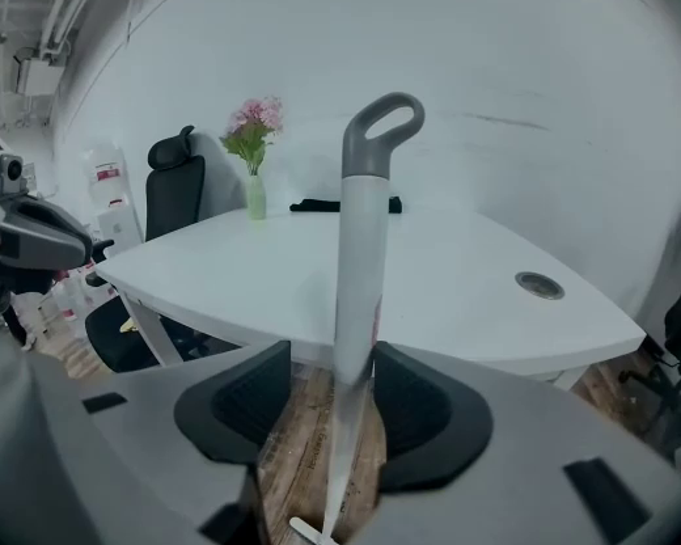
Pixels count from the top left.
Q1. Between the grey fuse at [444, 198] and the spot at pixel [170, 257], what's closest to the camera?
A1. not in frame

